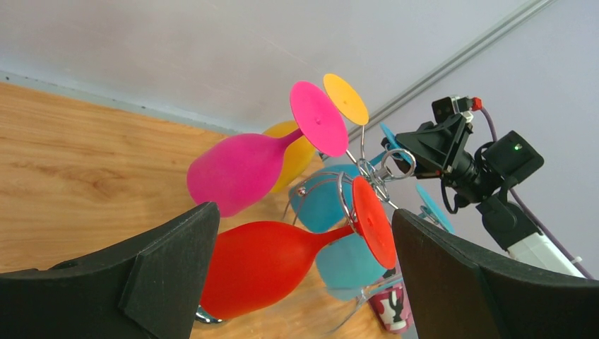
Along where the gripper points, the separation between its tips and the yellow bowl near (300, 151) is 19 cm.
